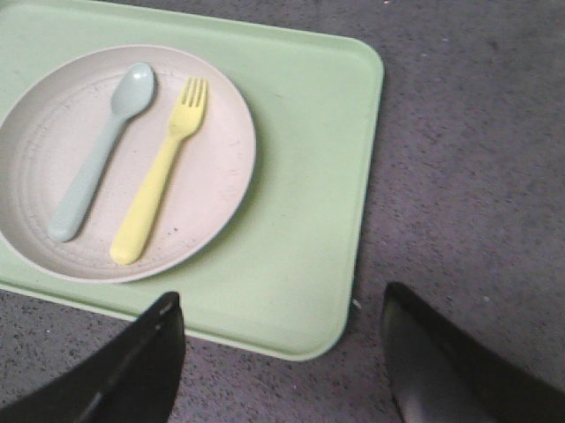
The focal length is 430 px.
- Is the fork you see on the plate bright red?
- No, the fork is yellow.
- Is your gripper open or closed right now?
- It's open.
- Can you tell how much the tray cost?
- No, I can't tell the tray's price from a photo.
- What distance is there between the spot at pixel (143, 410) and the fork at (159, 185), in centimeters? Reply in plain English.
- A straight line from the spot at pixel (143, 410) to the fork at (159, 185) would be 25.9 cm long.
